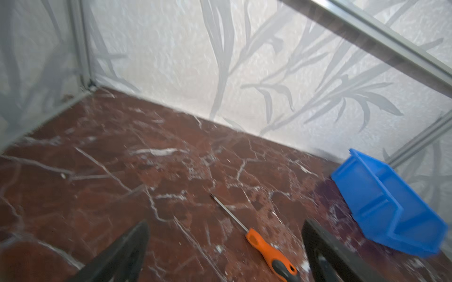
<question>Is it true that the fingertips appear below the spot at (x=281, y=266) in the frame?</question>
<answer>No</answer>
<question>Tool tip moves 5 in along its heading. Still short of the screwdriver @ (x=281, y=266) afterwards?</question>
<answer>No</answer>
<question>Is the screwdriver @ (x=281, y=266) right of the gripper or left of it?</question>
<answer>right</answer>
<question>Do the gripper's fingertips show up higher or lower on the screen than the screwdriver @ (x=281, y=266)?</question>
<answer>Higher</answer>
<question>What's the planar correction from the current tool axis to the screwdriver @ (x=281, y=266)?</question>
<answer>3.7 in right / 7.9 in down</answer>
